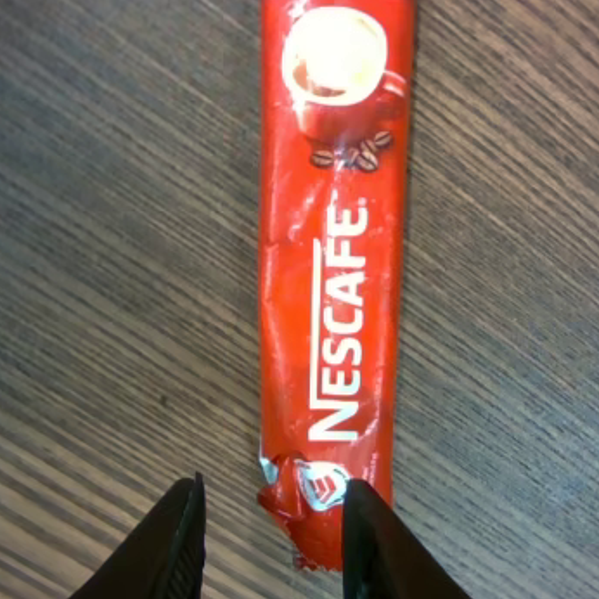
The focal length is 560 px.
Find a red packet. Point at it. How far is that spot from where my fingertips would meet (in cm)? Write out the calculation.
Where the fingertips would meet: at (272, 506), depth ~ 9.5 cm
Red packet: at (338, 33), depth ~ 10.2 cm
Ahead = object depth - fingertip depth = 10.2 - 9.5 = 0.7 cm
Right of the fingertips ~ 1.2 cm
Down from the fingertips ~ -8.3 cm
Straight-line distance = sqrt(ahead**2 + right**2 + down**2) = sqrt(0.7**2 + 1.2**2 + (-8.3)**2) = 8.4 cm
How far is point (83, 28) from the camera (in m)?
0.11
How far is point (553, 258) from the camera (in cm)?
12.0
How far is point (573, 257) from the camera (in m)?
0.12
